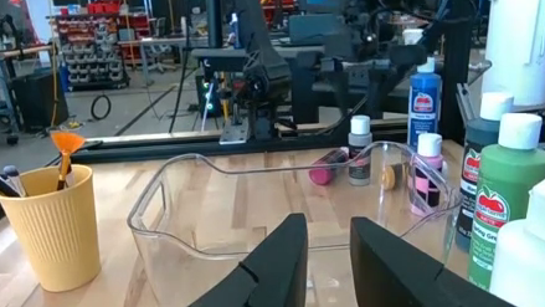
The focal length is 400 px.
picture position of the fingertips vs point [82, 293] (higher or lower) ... higher
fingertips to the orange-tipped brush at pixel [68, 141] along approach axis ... 264 mm
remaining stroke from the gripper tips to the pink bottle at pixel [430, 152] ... 371 mm
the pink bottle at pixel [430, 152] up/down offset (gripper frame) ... down by 102 mm
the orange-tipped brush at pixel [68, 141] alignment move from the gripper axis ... left by 222 mm, down by 55 mm
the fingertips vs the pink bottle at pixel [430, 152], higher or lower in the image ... lower
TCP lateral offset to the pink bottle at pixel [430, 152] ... right by 158 mm
